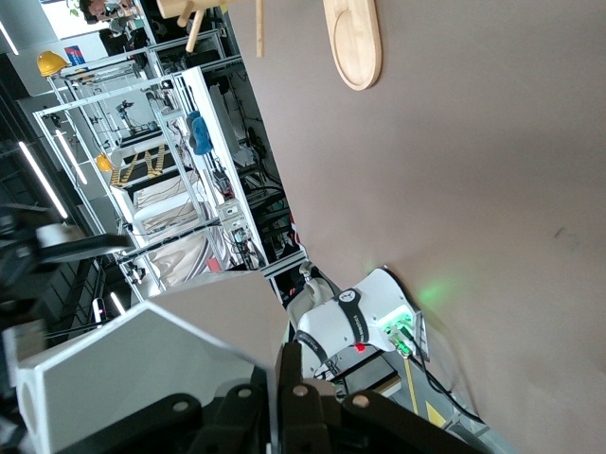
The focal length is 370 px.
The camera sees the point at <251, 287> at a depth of 17.7 centimeters.
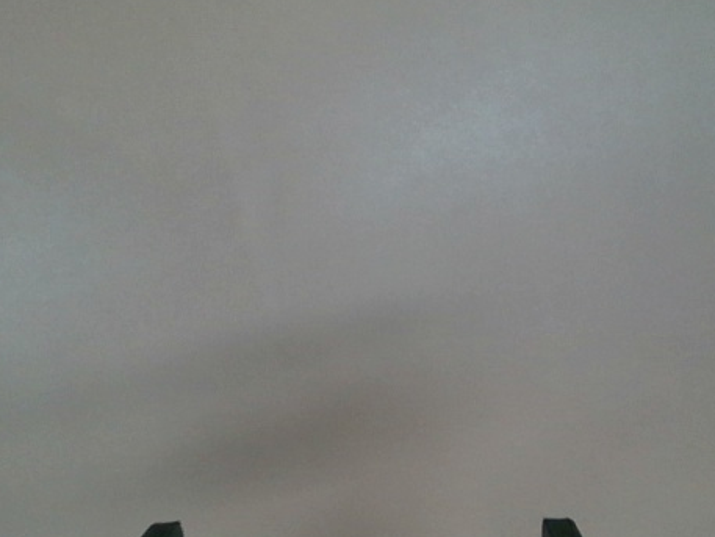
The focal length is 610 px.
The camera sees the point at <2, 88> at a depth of 66.8 centimeters.
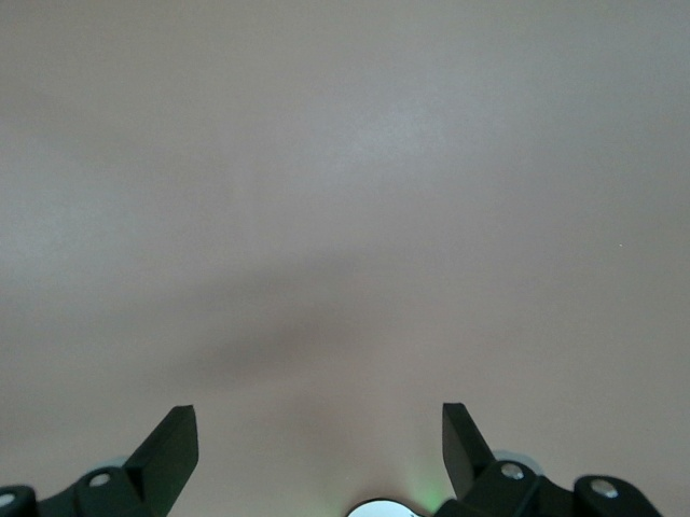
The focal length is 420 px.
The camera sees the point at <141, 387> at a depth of 69.8 centimeters.
